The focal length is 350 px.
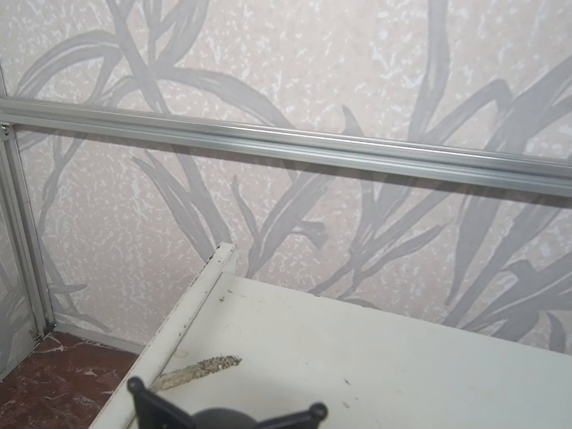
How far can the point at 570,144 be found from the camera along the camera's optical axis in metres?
0.445

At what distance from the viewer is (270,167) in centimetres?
48.9

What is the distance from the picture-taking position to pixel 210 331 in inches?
7.95

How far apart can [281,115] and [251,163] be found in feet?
0.233

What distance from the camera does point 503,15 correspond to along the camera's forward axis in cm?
41.2

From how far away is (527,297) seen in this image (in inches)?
20.06

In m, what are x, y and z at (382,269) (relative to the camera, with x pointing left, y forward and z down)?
(-0.128, 0.521, 0.074)

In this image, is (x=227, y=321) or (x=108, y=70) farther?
(x=108, y=70)

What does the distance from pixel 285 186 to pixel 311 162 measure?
1.77 inches

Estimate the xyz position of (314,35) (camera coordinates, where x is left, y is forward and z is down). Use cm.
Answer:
(-2.6, 43.2, -18.7)

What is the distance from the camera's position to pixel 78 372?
529 mm

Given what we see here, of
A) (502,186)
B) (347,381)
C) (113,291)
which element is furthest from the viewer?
(113,291)

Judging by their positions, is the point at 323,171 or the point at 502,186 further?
the point at 323,171

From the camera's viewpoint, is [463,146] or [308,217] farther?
[308,217]

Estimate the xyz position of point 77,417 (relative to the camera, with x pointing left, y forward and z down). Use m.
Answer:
(0.315, 0.463, 0.288)

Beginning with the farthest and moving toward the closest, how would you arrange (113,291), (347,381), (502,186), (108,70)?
(113,291) > (108,70) > (502,186) > (347,381)

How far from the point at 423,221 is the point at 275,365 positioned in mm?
356

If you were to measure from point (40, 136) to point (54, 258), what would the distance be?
0.703 feet

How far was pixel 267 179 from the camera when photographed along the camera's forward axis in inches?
19.51

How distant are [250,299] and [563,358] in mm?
186

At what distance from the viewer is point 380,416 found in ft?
0.565

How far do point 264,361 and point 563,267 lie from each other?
453 millimetres

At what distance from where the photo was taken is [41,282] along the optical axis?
1.969 ft
